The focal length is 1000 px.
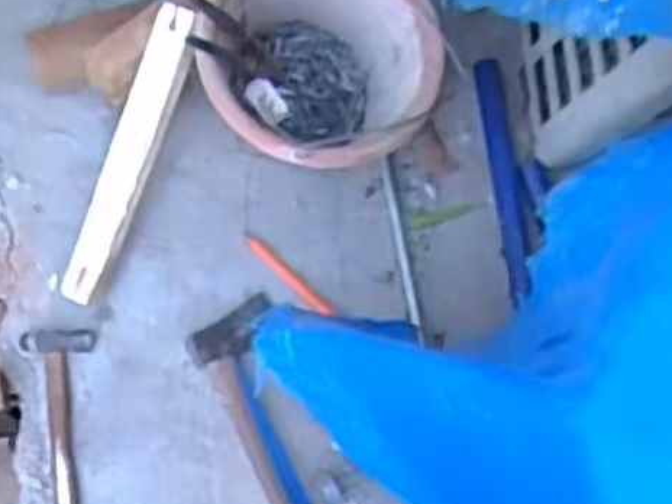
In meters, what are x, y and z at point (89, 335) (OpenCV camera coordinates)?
(-0.273, 0.092, 1.087)

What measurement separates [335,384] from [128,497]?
1.052ft

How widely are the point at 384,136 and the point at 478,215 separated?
8.18 inches

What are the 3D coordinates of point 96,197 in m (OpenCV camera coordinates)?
(-0.257, -0.059, 1.065)

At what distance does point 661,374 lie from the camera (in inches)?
22.83

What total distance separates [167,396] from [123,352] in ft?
0.225

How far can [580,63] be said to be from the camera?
1.105 meters

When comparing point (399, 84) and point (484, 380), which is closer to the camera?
point (484, 380)

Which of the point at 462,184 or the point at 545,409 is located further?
the point at 462,184

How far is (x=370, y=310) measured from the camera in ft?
3.776

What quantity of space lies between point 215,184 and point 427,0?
1.008 ft

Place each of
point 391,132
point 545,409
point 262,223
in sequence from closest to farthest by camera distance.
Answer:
point 545,409, point 391,132, point 262,223

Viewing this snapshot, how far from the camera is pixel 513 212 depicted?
119.3 centimetres

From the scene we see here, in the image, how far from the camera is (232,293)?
112.7 cm

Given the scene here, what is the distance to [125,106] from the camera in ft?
3.466

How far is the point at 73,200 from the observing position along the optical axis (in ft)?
3.635

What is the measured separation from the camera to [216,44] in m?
1.051

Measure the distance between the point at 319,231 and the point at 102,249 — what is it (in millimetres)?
254

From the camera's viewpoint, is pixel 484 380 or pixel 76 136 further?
pixel 76 136

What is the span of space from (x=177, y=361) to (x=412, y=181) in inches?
13.55

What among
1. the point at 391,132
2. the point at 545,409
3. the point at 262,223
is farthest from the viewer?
the point at 262,223

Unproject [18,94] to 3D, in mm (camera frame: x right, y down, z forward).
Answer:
(-365, -182, 1138)

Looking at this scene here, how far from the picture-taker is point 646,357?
0.587 meters
